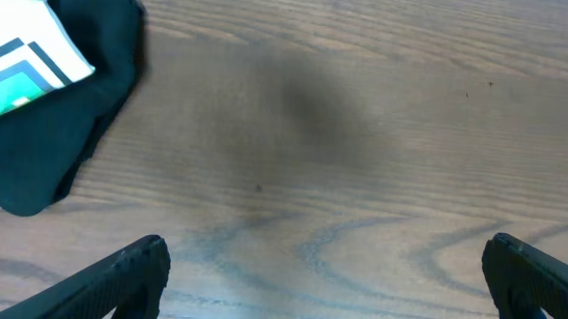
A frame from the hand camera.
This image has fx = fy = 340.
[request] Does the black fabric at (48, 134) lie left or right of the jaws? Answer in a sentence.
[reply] To bring the tool in line with the black fabric at (48, 134), nudge it left.
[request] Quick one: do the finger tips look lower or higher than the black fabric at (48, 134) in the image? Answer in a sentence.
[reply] In the image, the finger tips appear lower than the black fabric at (48, 134).
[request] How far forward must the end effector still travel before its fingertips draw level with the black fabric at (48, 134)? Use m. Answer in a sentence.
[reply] Along the gripper's pointing direction, the black fabric at (48, 134) lies ahead of the fingertips by 0.170 metres.
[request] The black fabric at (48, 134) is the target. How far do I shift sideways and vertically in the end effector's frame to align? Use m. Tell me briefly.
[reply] Go 0.226 metres to the left and 0.047 metres down.
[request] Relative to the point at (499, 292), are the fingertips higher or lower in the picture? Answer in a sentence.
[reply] In the picture, the fingertips appear higher than the point at (499, 292).
